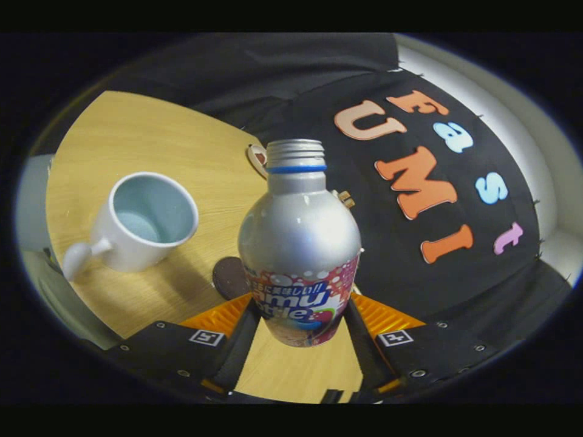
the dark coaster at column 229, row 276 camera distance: 27.3 centimeters
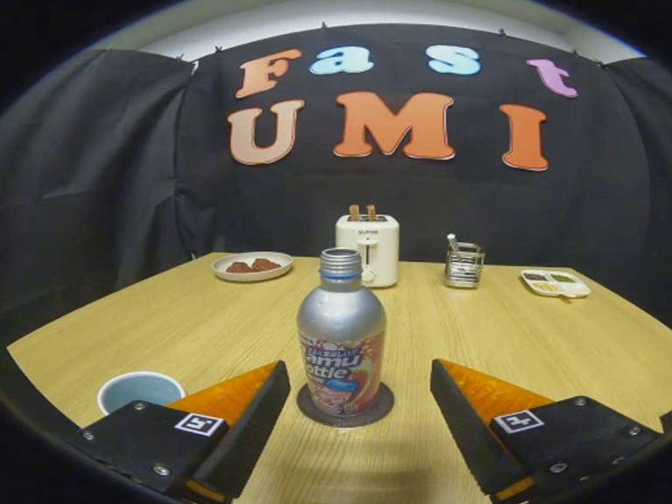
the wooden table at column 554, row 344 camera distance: 31.1 centimeters
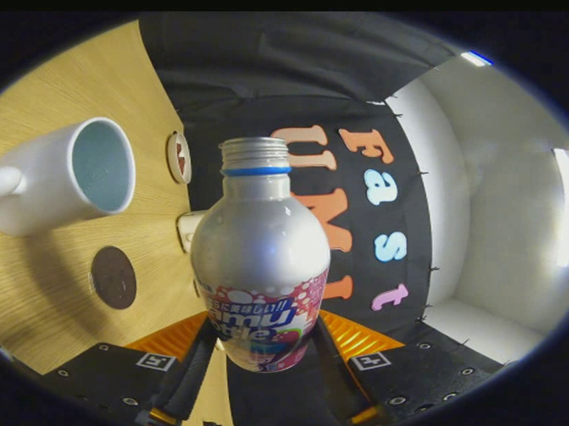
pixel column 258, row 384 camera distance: 76.7 centimeters
